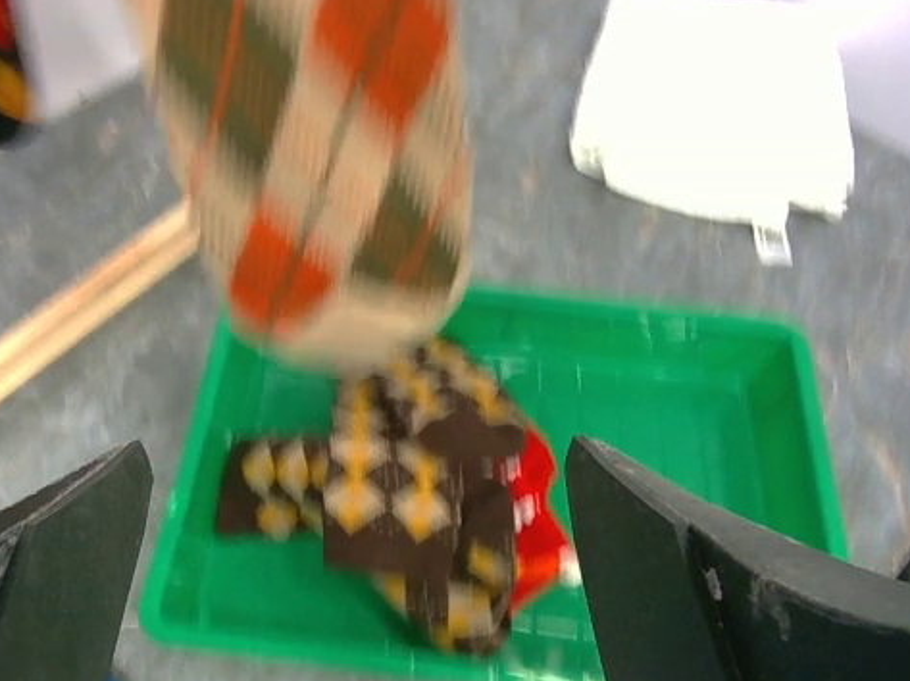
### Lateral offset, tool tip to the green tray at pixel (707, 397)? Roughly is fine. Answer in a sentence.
Centering the tool tip on the green tray at pixel (707, 397) calls for a sideways translation of 24 centimeters right.

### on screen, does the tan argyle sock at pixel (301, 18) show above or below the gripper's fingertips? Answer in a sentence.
In the photo, the tan argyle sock at pixel (301, 18) is above the gripper's fingertips.

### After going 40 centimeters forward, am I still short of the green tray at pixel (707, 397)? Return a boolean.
false

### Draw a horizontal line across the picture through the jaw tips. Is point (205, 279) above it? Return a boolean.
True.

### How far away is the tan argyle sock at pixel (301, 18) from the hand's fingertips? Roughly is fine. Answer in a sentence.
The tan argyle sock at pixel (301, 18) is located 10 centimeters from the end effector's fingertips.

